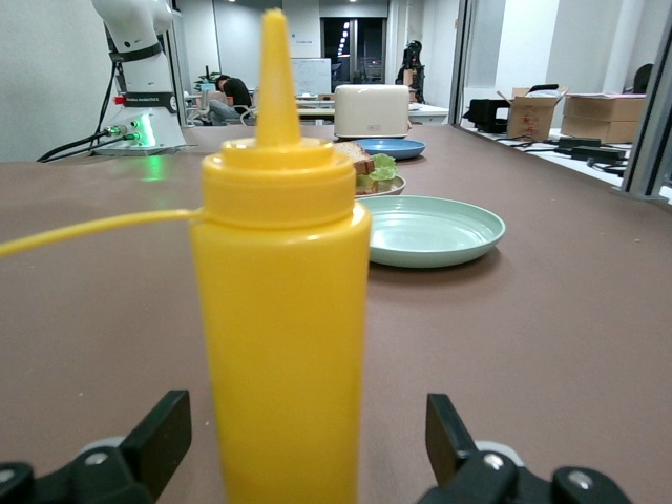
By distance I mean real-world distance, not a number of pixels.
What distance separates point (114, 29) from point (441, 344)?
3.409 feet

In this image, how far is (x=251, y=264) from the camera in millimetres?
88

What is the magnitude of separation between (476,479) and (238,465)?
6.6 centimetres

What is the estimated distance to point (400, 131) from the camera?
1238 millimetres

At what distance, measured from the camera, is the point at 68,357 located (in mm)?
264

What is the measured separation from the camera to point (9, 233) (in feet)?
1.58

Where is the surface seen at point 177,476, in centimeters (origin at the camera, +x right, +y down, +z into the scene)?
(-7.3, 10.2, 18.4)

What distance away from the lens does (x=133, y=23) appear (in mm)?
906

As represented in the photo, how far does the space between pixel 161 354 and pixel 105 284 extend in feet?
0.45

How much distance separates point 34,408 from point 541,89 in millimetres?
1508

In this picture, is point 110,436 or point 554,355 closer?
point 110,436

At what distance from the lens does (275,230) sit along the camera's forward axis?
0.09 metres

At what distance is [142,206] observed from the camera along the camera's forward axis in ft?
1.94

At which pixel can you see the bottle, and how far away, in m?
[281,316], 0.092 m

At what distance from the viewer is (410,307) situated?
0.33m

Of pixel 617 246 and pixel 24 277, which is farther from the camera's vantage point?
pixel 617 246

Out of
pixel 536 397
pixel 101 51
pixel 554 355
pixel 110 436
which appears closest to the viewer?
pixel 110 436

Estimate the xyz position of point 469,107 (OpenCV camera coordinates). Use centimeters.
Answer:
(51.4, -57.1, 158.0)
